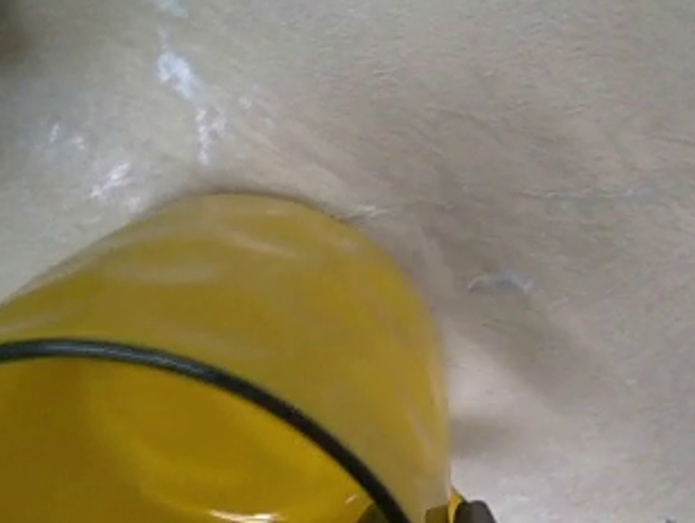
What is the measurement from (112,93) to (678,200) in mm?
116

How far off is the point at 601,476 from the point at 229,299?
11.3 centimetres

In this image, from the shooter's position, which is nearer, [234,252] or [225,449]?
[234,252]

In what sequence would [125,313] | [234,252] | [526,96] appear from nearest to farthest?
[125,313]
[234,252]
[526,96]

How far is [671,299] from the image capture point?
0.183 m

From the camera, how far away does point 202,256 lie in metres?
0.146

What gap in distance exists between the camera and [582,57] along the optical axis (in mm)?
171

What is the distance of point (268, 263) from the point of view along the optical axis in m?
0.149

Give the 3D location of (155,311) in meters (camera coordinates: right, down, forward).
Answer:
(-0.024, 0.007, 0.118)

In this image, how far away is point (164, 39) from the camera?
0.182 metres

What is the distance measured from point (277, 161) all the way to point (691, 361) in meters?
0.099

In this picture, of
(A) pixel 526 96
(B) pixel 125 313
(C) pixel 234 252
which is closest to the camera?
(B) pixel 125 313

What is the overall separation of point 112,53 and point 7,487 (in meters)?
0.085

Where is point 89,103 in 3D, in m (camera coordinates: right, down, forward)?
(-0.050, -0.031, 0.188)

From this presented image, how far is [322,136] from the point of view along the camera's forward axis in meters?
0.184

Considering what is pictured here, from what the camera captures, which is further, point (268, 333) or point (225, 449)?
point (225, 449)

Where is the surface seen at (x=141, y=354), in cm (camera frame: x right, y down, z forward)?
(-2.3, 1.1, 10.5)

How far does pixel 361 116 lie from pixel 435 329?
0.156 ft

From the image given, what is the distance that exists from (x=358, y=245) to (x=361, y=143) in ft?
0.067

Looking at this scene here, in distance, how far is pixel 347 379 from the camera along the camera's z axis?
0.123 m

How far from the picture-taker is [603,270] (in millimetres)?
183

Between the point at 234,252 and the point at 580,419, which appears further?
the point at 580,419

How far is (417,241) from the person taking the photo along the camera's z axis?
18.7 centimetres
